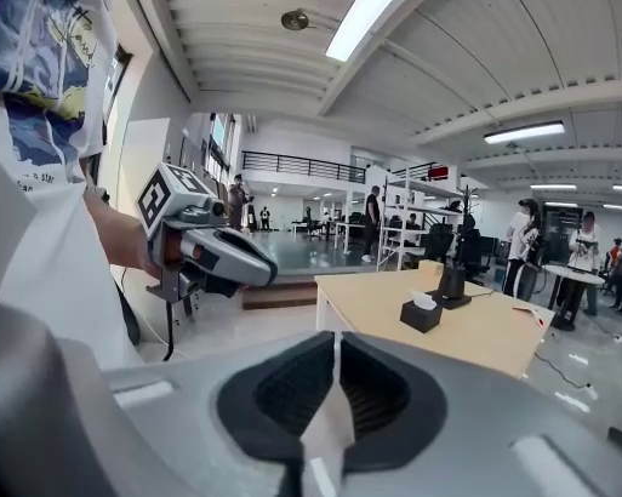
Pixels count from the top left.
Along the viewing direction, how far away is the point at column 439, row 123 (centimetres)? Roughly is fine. 221 cm
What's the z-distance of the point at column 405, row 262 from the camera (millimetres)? 2844 mm
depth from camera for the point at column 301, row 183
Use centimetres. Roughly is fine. 587 cm
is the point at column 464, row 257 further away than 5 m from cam no
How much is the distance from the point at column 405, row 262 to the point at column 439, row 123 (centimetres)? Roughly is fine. 250 cm
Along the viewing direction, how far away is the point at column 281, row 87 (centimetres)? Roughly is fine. 203 cm
